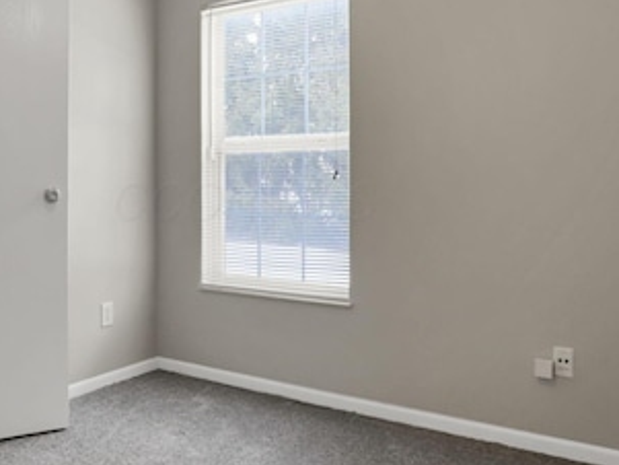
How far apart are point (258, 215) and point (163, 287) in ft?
2.60

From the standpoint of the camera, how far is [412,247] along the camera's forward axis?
314cm

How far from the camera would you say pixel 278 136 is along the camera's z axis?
3504 mm

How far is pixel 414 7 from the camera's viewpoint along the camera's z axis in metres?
3.06

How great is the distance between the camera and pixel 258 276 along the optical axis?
364 cm

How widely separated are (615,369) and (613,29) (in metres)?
1.35

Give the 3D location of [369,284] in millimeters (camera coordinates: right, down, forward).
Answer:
(281, 253, 3258)

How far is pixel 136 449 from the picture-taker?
9.01 ft

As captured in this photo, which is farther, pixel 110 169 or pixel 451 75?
pixel 110 169

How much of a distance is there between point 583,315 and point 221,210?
194cm

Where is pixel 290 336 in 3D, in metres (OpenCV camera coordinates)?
(-0.11, 0.55, 3.50)

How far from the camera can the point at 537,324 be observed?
9.45 ft

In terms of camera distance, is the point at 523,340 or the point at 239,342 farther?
the point at 239,342

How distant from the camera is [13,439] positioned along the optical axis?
9.15ft

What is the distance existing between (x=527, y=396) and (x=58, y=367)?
81.9 inches

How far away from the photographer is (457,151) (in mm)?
3006

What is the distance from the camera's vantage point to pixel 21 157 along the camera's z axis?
279 centimetres

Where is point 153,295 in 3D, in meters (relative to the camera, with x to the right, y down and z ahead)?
(-0.97, 0.38, 3.92)

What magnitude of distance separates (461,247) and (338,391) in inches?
38.5

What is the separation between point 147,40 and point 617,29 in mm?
2475

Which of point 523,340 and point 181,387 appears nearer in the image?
point 523,340
